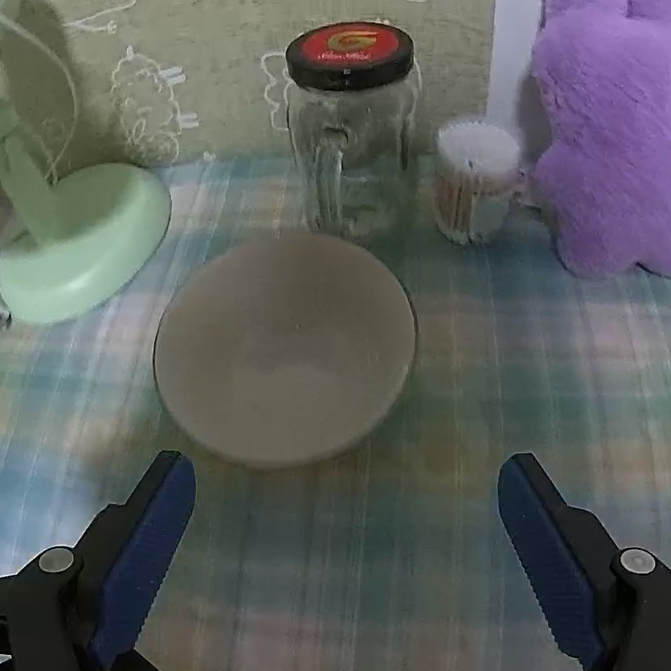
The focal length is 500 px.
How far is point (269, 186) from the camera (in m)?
0.389
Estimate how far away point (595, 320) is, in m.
0.296
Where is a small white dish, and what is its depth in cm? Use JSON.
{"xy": [284, 351], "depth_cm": 26.8}
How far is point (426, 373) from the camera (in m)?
0.288
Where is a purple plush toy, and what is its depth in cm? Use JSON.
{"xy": [632, 94], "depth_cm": 23.4}
